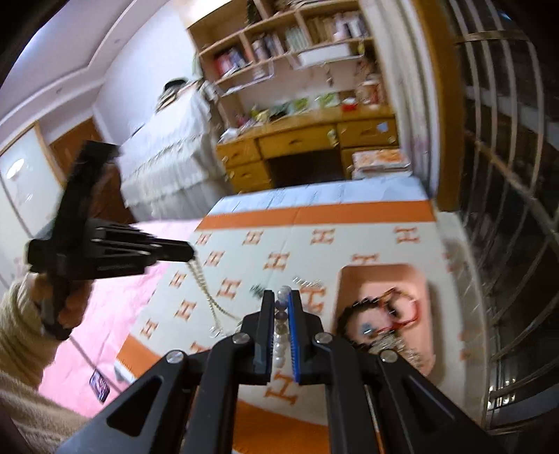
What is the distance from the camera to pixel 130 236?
0.194 m

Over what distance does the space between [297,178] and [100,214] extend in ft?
9.488

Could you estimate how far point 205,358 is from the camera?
0.235 ft

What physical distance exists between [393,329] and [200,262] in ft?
1.482

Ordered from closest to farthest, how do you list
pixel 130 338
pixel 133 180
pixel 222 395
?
1. pixel 222 395
2. pixel 130 338
3. pixel 133 180

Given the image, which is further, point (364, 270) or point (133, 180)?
point (133, 180)

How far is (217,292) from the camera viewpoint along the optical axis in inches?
16.46

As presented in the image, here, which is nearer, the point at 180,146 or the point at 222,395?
the point at 222,395

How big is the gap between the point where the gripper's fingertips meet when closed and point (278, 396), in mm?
204

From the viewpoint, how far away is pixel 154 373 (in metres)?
0.055

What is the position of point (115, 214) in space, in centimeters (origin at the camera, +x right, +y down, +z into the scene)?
(-248.0, -38.5, 249.2)

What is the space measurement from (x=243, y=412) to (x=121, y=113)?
9.905 ft

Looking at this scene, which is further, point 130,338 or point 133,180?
point 133,180

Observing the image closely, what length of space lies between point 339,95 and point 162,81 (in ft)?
5.253

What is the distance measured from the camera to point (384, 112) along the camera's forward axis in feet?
2.857

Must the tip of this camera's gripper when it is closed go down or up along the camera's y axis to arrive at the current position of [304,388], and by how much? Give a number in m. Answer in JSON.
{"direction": "down", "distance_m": 0.160}

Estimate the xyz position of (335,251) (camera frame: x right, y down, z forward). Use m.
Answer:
(0.105, 0.021, 0.399)

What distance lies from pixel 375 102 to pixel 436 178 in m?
0.571

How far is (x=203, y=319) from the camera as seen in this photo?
378mm

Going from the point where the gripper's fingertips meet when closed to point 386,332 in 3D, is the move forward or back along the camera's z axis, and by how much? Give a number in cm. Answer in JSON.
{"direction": "forward", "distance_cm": 11.0}

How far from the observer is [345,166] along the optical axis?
1151 mm

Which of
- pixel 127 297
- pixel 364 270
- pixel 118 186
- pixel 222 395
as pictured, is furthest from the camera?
pixel 118 186

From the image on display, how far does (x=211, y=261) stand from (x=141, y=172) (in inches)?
71.99

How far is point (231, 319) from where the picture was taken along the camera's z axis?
358 millimetres

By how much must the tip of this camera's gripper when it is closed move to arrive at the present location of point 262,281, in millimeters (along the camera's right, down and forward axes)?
(-35, 41, 275)

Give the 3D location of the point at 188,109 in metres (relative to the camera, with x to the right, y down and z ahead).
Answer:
(-0.690, -0.986, 1.279)

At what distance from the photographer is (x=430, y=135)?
2.532 ft
